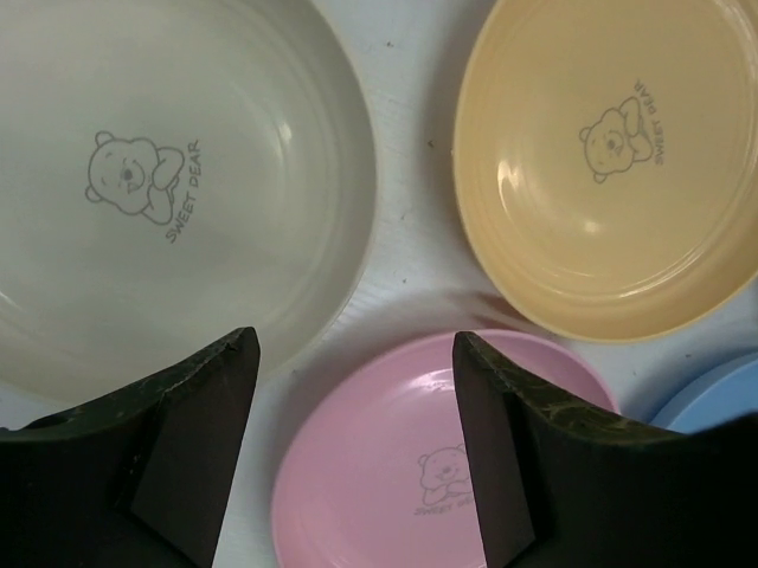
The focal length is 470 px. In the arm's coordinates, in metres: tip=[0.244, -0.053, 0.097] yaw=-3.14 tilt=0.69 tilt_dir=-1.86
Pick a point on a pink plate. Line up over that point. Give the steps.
Pink plate: pixel (372, 491)
Spot straight below the gripper: (322, 286)
Gap right in the image ≈ 0.026 m
Gap up in the image ≈ -0.121 m
Image right, in the arm's axes = (cos(yaw), sin(yaw)) = (cos(-3.14), sin(-3.14)) = (-1.000, -0.002)
Image up, in the arm's axes = (-sin(yaw), cos(yaw)) = (0.002, -1.000)
Move = gap right × image right + gap up × image up = 0.026 × (-1.000, -0.002) + (-0.121) × (0.002, -1.000) = (-0.026, 0.121) m
Target = tip + move = (0.244, -0.053) + (-0.026, 0.121) = (0.218, 0.068) m
Distance to move = √((-0.026)² + 0.121²) = 0.124 m
Lined up to begin with (within 0.02 m)? 0.124 ≥ 0.02, so no
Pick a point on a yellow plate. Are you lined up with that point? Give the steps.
Yellow plate: pixel (604, 153)
Spot straight below the gripper: (322, 286)
Gap right in the image ≈ 0.143 m
Gap up in the image ≈ 0.064 m
Image right, in the arm's axes = (cos(yaw), sin(yaw)) = (cos(-3.14), sin(-3.14)) = (-1.000, -0.002)
Image up, in the arm's axes = (-sin(yaw), cos(yaw)) = (0.002, -1.000)
Move = gap right × image right + gap up × image up = 0.143 × (-1.000, -0.002) + 0.064 × (0.002, -1.000) = (-0.143, -0.064) m
Target = tip + move = (0.244, -0.053) + (-0.143, -0.064) = (0.101, -0.117) m
Distance to move = √((-0.143)² + (-0.064)²) = 0.157 m
Lined up (within 0.02 m)? 0.157 ≥ 0.02, so no
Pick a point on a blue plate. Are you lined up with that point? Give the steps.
Blue plate: pixel (719, 397)
Spot straight below the gripper: (322, 286)
Gap right in the image ≈ 0.251 m
Gap up in the image ≈ -0.083 m
Image right, in the arm's axes = (cos(yaw), sin(yaw)) = (cos(-3.14), sin(-3.14)) = (-1.000, -0.002)
Image up, in the arm's axes = (-sin(yaw), cos(yaw)) = (0.002, -1.000)
Move = gap right × image right + gap up × image up = 0.251 × (-1.000, -0.002) + (-0.083) × (0.002, -1.000) = (-0.251, 0.082) m
Target = tip + move = (0.244, -0.053) + (-0.251, 0.082) = (-0.007, 0.029) m
Distance to move = √((-0.251)² + 0.082²) = 0.264 m
Lined up (within 0.02 m)? 0.264 ≥ 0.02, so no
